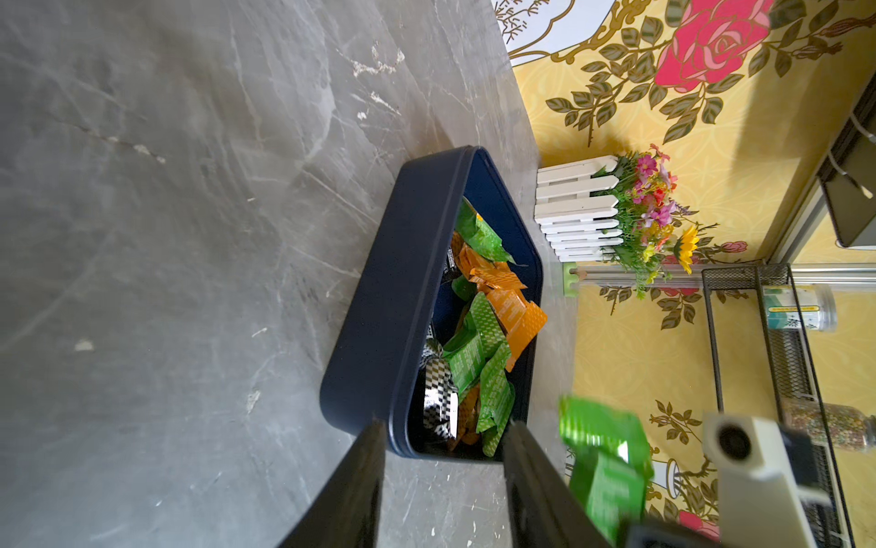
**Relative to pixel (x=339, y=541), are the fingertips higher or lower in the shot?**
The fingertips are higher in the shot.

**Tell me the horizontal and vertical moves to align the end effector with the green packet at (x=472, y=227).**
Adjust 2.7cm right and 0.2cm up.

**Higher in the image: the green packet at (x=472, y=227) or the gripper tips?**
In the image, the green packet at (x=472, y=227) appears higher than the gripper tips.

